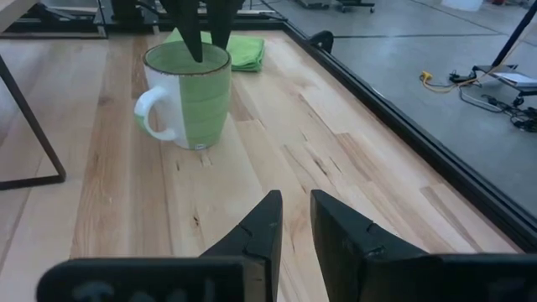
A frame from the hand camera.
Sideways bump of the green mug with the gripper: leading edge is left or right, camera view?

left

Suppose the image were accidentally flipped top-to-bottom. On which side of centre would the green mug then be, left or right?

left

